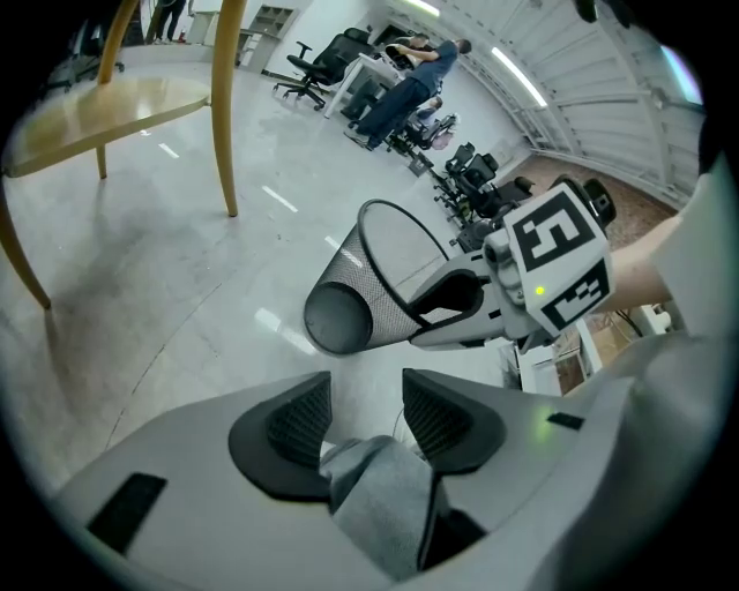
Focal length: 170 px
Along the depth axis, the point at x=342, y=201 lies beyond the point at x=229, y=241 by 0.349 meters.
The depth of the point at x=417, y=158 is 2.009 meters.
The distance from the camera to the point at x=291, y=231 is 0.465 meters.
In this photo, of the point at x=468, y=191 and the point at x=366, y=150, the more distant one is the point at x=468, y=191.
